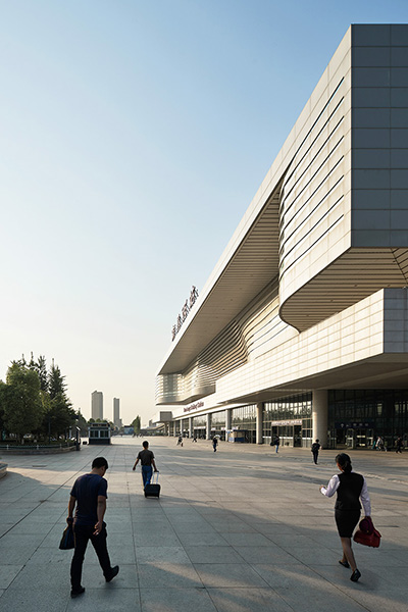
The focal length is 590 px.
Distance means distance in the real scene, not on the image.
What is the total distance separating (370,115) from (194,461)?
20581 mm

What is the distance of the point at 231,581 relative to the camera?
23.8 feet

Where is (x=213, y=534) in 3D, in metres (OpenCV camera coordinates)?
(0.17, 3.99, 10.29)

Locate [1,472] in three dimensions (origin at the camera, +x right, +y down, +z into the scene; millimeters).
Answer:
(-7227, 5953, 21094)

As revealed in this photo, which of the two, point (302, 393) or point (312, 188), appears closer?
point (312, 188)

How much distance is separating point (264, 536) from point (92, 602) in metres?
4.54

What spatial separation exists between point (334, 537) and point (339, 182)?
21.5 meters

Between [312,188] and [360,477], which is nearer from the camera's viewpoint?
[360,477]

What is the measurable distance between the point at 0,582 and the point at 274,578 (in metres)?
3.35

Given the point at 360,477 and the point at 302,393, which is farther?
the point at 302,393

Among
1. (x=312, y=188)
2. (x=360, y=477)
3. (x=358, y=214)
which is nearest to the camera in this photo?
(x=360, y=477)

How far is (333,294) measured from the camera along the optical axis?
1391 inches

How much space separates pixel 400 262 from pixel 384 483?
39.1 ft

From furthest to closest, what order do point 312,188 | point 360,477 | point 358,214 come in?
point 312,188 → point 358,214 → point 360,477

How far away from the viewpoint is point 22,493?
16.5 meters

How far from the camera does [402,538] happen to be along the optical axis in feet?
34.4

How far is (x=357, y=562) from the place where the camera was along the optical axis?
336 inches

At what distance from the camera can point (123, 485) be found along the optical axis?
19.0 metres

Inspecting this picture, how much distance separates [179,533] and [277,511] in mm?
3688

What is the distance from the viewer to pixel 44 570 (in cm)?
776

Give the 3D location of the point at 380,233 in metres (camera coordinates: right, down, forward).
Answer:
(8.06, -3.32, 26.91)

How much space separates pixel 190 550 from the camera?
900 centimetres

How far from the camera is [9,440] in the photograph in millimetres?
49344
